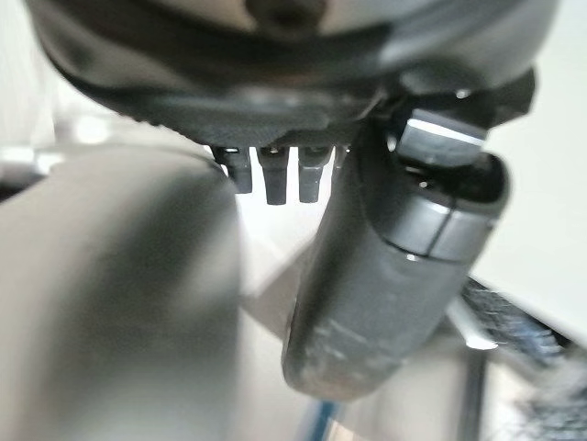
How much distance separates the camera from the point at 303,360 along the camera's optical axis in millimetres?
76

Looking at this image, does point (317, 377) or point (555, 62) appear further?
point (555, 62)

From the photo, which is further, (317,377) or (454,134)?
(317,377)

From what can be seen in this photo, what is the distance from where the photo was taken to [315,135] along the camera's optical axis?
76mm

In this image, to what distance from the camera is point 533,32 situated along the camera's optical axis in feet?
0.131

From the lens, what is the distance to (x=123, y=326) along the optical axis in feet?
0.235

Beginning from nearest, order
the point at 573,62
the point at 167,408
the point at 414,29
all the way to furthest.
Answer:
the point at 414,29
the point at 167,408
the point at 573,62

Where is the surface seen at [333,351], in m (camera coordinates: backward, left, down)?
(-0.069, -0.007, 0.029)

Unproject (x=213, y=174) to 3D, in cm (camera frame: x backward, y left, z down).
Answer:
(-12.6, 4.1, -2.6)

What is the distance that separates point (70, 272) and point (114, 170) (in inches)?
2.55

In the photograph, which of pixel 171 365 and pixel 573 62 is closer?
pixel 171 365

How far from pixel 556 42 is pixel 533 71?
0.389 ft

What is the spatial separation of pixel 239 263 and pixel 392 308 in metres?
0.070

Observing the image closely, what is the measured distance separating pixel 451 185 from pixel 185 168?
108 millimetres

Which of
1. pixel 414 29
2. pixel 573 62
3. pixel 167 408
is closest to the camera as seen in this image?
pixel 414 29

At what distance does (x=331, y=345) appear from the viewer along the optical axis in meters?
0.069

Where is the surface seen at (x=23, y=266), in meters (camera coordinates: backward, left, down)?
(-0.077, 0.077, 0.009)

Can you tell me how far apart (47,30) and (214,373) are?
0.265 feet

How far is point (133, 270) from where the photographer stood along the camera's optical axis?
83mm

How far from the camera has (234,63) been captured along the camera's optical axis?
48 millimetres

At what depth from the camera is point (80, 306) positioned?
0.233 ft

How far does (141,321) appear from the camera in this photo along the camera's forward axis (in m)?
0.075

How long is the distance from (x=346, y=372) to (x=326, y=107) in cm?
6.3
